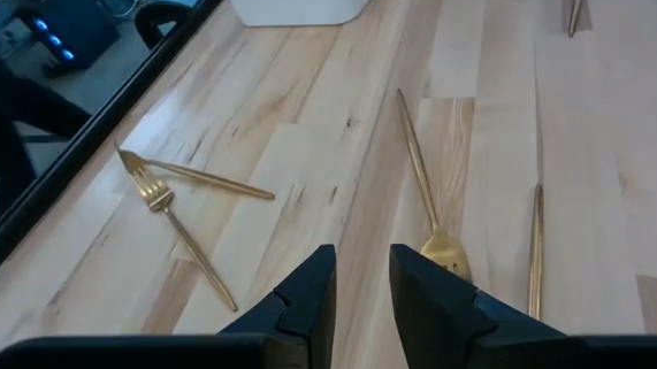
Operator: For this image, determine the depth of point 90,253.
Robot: around 0.32 meters
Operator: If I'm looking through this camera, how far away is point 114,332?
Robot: around 0.26 meters
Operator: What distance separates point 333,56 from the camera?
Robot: around 0.41 meters
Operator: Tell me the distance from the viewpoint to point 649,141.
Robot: around 0.24 meters
